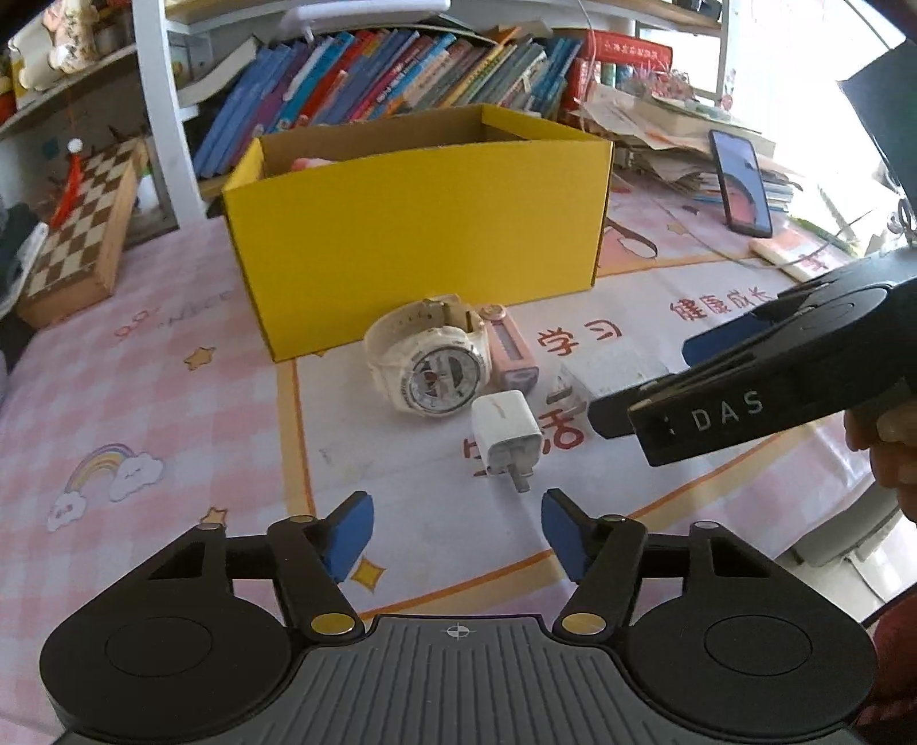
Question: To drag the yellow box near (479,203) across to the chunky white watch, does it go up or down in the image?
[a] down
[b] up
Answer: [a]

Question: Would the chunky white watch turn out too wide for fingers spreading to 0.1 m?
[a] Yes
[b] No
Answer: [b]

